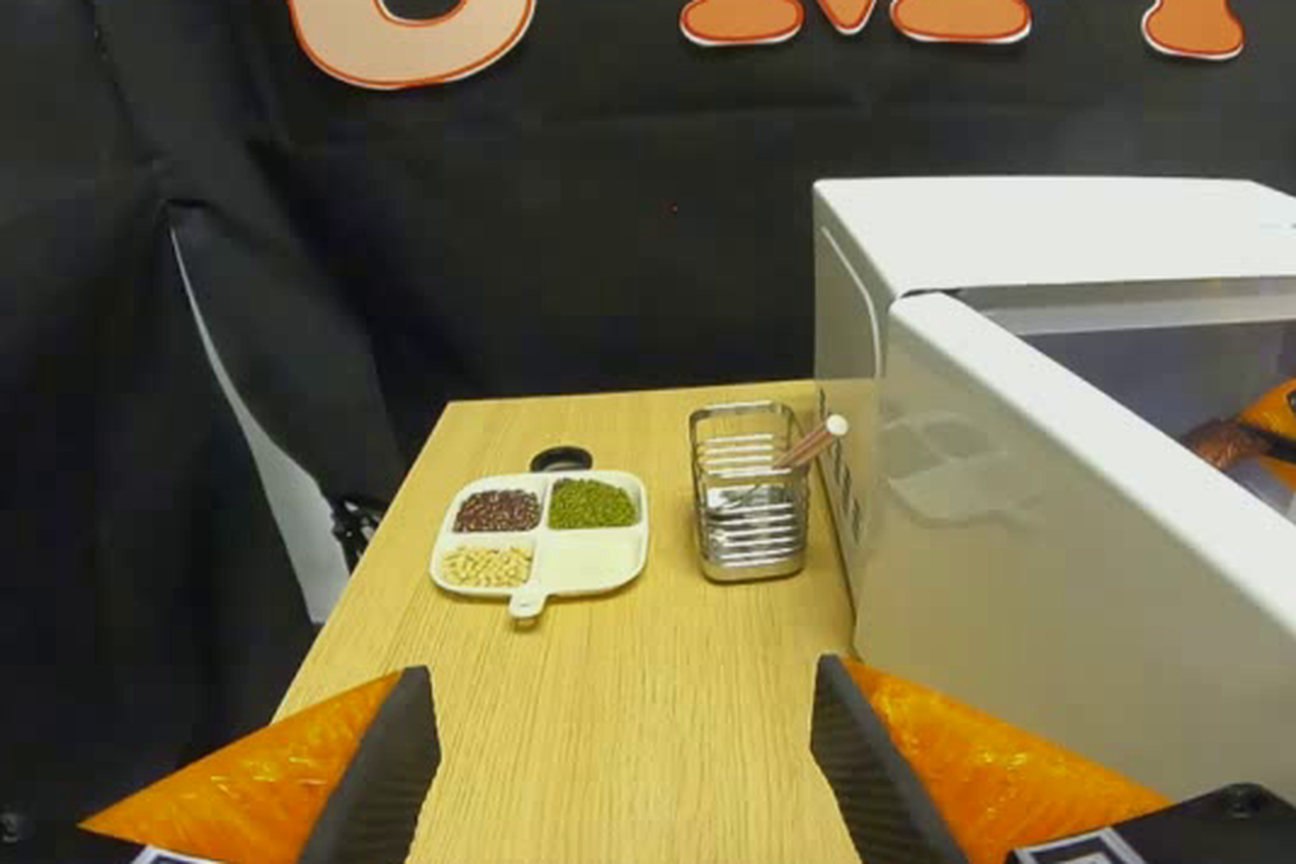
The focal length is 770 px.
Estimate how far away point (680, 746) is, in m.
0.373
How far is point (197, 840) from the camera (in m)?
0.074
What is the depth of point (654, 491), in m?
0.625
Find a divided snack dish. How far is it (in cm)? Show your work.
Pixel: (571, 561)
Edge pixels: (433, 544), (649, 544)
Span in pixels = 649 - 433 = 216 px
Real span ≈ 16.0 cm
Depth = focal length * real span / span in pixels = 770 * 16.0 / 216 = 57.0 cm
